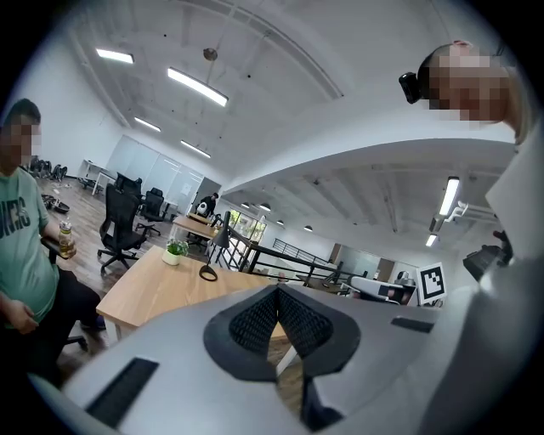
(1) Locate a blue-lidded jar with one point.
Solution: not in the image
(2) the depth at the spot at (254, 279)? Roughly is fine.
Solution: around 119 cm
(3) What's the range from the camera to the spot at (200, 158)? Roughly is fine.
Solution: around 466 cm
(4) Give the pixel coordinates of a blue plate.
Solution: not in view
(5) Locate any table and estimate the distance from the camera (centimeters).
Solution: (161, 289), 48 cm
